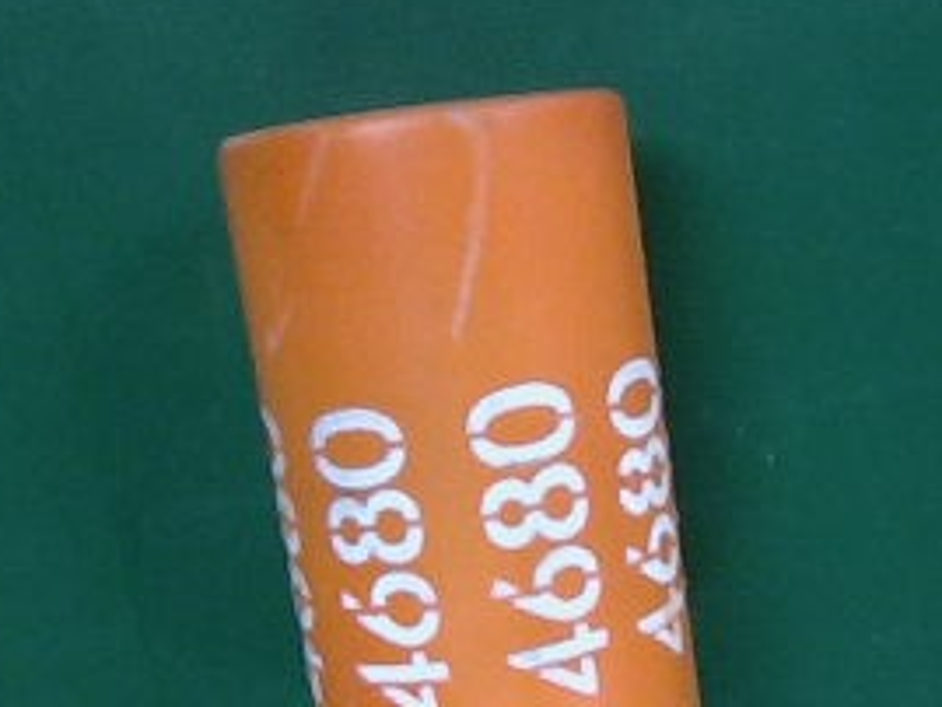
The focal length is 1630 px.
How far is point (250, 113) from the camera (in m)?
0.200
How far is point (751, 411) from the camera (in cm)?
21.1
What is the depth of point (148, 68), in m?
0.198
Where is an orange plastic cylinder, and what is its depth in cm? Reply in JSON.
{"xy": [446, 253], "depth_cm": 16.5}
